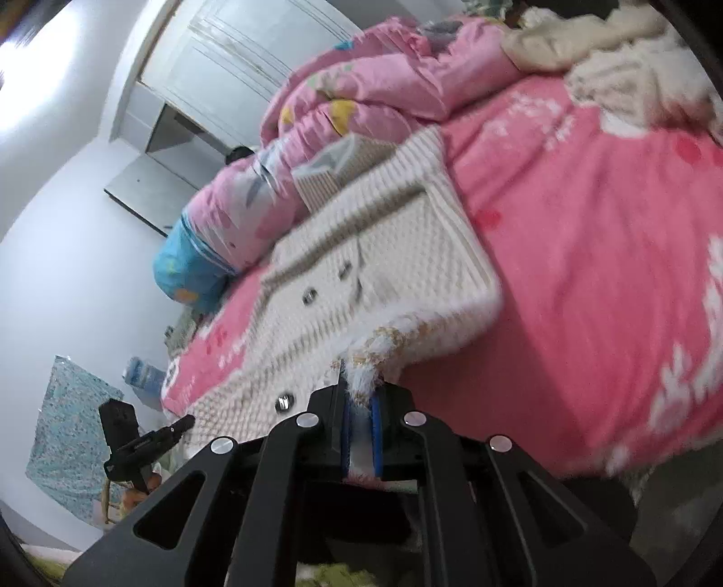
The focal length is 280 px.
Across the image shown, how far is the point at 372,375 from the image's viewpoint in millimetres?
107

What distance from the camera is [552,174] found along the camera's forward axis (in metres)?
0.219

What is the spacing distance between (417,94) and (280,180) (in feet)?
1.189

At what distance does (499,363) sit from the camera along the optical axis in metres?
0.180

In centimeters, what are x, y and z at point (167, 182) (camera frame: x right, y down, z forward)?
(-201.6, -126.1, 227.2)

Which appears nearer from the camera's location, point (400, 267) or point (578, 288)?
point (578, 288)

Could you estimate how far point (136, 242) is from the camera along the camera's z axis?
6.512ft

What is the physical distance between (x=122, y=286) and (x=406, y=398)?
2.724 meters

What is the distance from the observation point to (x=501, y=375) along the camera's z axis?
17.4 cm

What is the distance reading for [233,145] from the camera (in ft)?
7.149

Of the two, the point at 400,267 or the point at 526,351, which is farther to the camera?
the point at 400,267

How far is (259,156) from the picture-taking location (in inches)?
25.88

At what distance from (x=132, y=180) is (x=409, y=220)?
306.5cm

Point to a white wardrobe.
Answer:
[235, 59]

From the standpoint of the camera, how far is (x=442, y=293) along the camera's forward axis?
0.792ft

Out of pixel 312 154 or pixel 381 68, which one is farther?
pixel 312 154

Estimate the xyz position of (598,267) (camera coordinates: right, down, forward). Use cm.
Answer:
(17.3, -2.5, 14.7)

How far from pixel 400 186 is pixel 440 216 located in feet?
0.335

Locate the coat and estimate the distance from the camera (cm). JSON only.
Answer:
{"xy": [398, 252], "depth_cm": 32.4}
